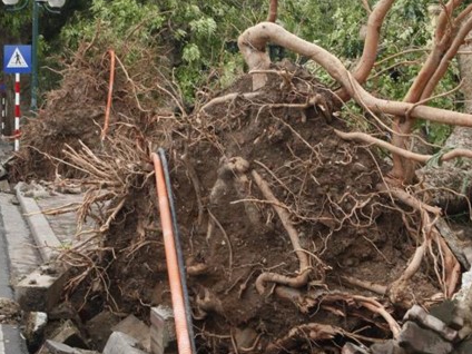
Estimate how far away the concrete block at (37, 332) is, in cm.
521.5
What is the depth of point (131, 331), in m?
5.262
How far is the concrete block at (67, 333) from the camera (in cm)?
524.6
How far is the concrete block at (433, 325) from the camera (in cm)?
405.5
